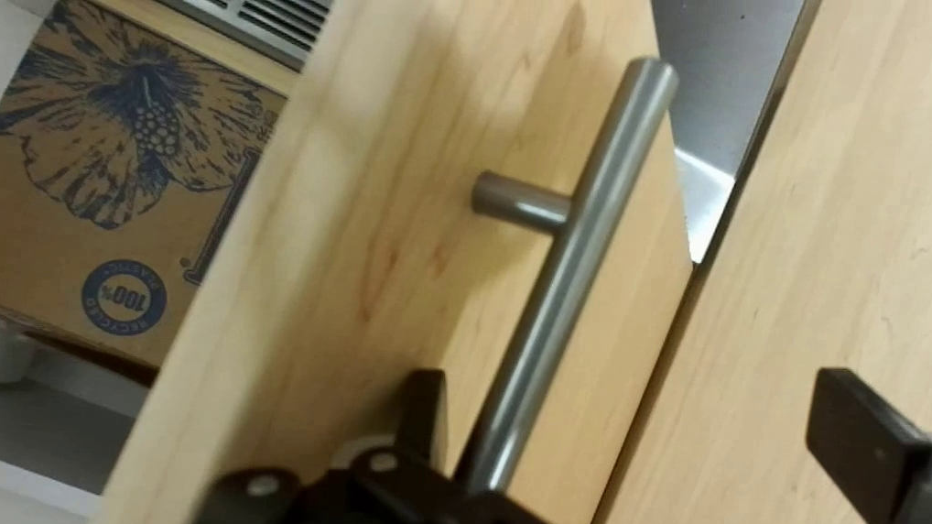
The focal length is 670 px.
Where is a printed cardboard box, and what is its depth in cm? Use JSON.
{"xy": [87, 216], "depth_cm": 40.4}
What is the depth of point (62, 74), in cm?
40.2
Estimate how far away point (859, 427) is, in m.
0.140
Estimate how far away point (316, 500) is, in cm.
11.2
